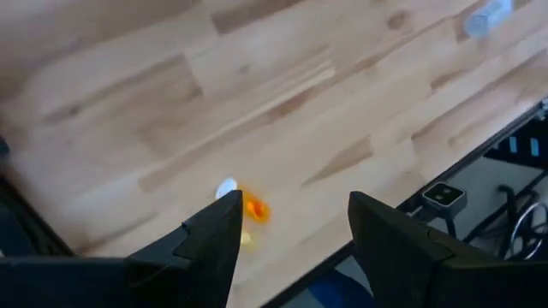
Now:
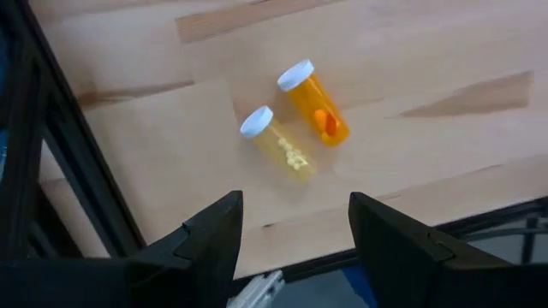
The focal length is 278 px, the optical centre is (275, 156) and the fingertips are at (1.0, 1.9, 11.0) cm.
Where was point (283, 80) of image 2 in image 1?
[218, 193]
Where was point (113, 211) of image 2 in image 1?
out of view
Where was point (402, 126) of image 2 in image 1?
[305, 191]
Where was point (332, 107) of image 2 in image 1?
[255, 199]
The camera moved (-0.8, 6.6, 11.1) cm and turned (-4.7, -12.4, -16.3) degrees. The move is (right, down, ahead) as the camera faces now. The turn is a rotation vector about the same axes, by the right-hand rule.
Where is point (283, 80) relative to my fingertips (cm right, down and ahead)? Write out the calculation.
Match in image 1: (218, 193)
Lens distortion: small
Corrected for the turn = (218, 193) rotated by (4.7, 12.4, 16.3) degrees = (274, 161)
Shift in y = 161 − 80 = 81 px
Pixels from centre = 161 − 156 = 5 px
Depth = (focal length × move down − pixels from centre × move ahead) / shift = (278 × 6.6 − 5 × 11.1) / 81 = (1834.8 − 55.5) / 81 = 1779.3 / 81 = 22.0 cm
Right of the camera = (x − centre x) × depth / focal length = (283 − 275) × 22.0 / 278 = 0.6 cm
Down from the camera = (y − centre y) × depth / focal length = (80 − 156) × 22.0 / 278 = -6.0 cm
Offset = (right, down, depth) − fingertips = (0.6, -6.0, 22.0) − (1.0, 1.9, 11.0) = (-0.4, -7.9, 11.0) cm
Between the fingers? no
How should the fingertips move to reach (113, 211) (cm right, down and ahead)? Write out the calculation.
Match in image 1: out of view, so can't triangulate
Depth by eye ≈ 23.8 cm
Right of the camera ≈ -14.0 cm
Down from the camera ≈ 4.8 cm
Offset = (right, down, depth) − fingertips = (-14.0, 4.8, 23.8) − (1.0, 1.9, 11.0) = (-15.0, 2.9, 12.8) cm
Between the fingers? no
